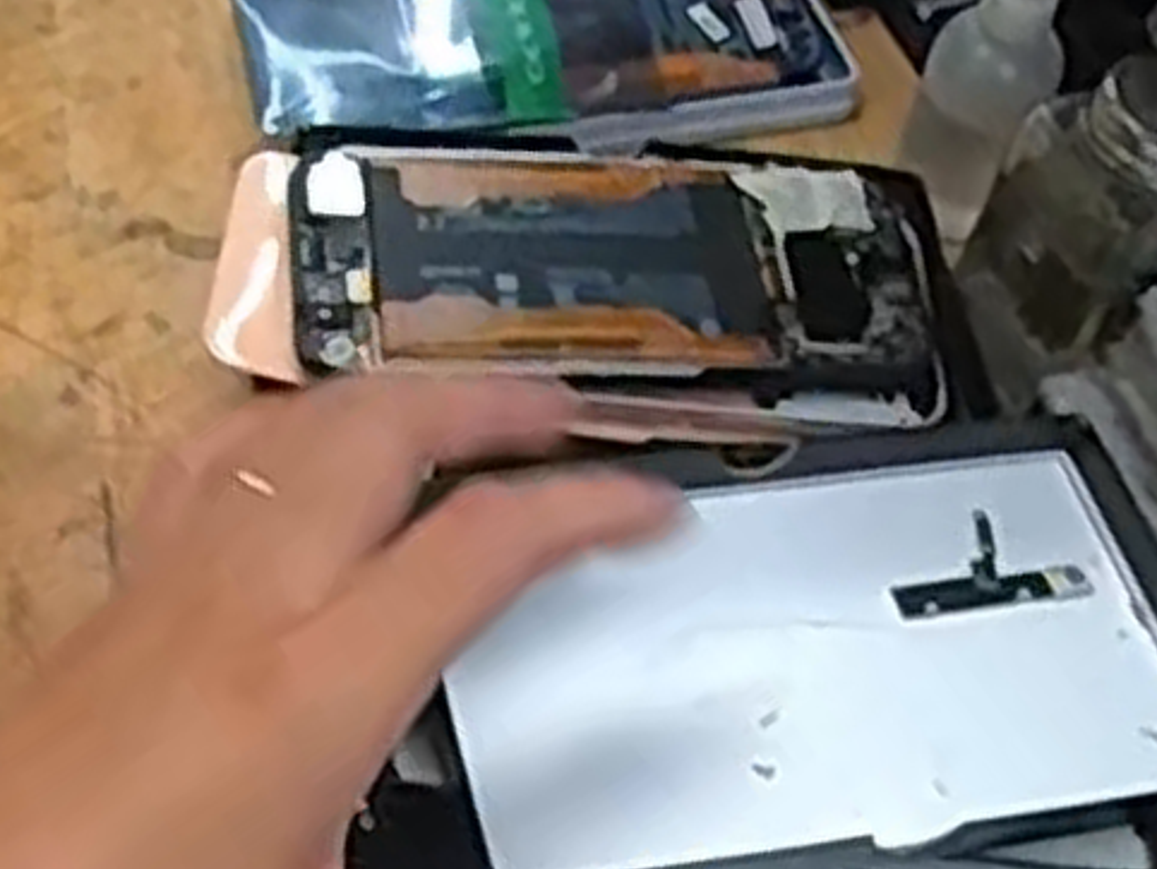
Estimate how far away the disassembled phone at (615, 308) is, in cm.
48.3
